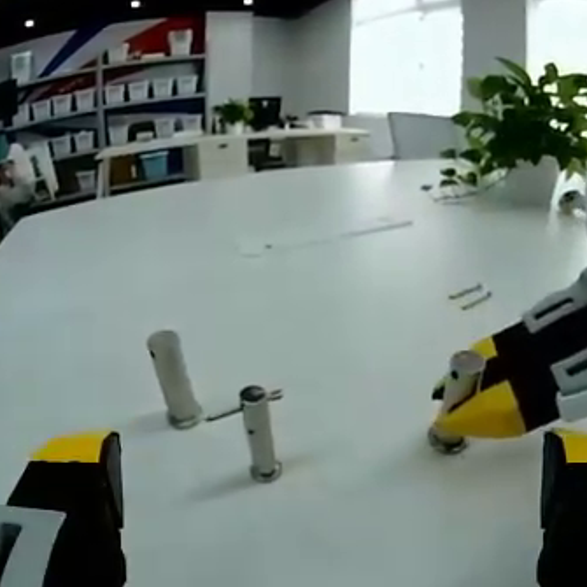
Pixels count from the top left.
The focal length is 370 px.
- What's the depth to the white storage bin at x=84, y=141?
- roughly 392.7 centimeters
